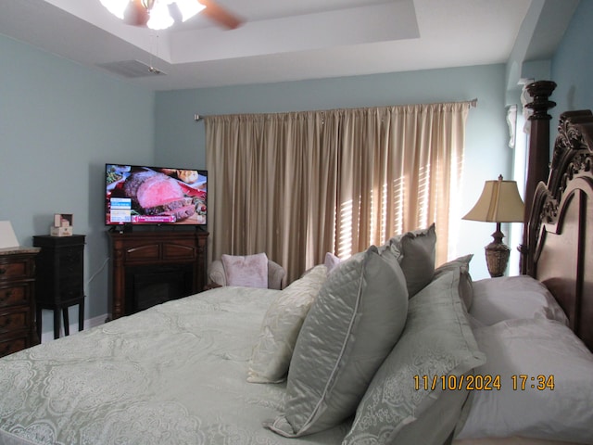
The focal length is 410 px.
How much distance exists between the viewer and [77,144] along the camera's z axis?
4102mm

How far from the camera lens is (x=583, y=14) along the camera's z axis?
6.42 ft

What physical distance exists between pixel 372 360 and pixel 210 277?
128 inches

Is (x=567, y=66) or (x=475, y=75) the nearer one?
(x=567, y=66)

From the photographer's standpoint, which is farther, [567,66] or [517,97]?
[517,97]

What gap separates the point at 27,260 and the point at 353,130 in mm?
3155

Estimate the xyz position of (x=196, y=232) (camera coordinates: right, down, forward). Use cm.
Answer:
(-111, 11, 459)

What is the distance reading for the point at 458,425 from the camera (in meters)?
0.94

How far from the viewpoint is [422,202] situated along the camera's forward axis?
4.11m

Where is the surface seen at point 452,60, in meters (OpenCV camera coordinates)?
(1.45, -1.50, 3.81)

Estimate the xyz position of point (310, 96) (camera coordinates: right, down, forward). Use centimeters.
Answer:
(16, -137, 450)

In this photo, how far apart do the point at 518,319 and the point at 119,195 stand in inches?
156

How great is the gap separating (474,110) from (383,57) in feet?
3.43

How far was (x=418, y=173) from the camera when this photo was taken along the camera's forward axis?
4.11m

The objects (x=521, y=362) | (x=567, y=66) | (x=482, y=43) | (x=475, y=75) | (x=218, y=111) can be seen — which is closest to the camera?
(x=521, y=362)

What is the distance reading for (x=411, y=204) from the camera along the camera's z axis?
13.5 ft

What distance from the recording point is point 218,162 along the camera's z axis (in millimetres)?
4809

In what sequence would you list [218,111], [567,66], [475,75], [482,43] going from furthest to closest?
[218,111] > [475,75] > [482,43] > [567,66]

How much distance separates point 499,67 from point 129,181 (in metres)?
3.84

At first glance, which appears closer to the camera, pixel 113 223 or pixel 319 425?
pixel 319 425

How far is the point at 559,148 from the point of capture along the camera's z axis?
168 centimetres

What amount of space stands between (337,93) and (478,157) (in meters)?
1.58

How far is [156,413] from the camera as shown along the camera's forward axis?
1207 millimetres
